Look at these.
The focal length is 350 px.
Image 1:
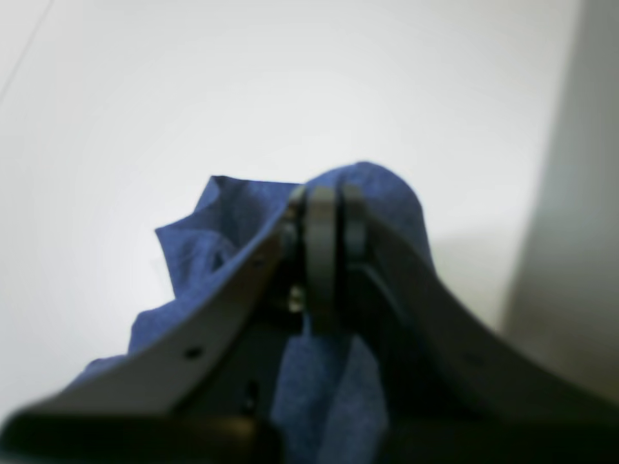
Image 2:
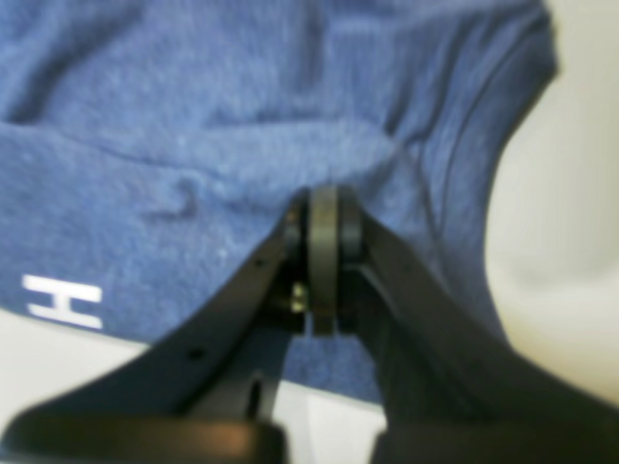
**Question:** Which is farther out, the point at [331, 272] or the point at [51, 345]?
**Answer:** The point at [51, 345].

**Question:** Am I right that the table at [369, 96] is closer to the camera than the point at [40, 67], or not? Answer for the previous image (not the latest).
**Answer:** Yes.

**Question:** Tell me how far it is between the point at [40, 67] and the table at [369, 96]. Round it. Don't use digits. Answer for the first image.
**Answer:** Eleven inches.

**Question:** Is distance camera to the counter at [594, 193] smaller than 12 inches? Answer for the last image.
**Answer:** Yes.

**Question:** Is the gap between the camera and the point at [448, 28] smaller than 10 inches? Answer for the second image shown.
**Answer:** Yes.

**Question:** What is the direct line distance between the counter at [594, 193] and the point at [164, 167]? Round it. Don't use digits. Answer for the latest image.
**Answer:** Eight inches.

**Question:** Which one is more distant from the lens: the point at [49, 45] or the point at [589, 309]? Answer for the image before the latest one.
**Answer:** The point at [49, 45].

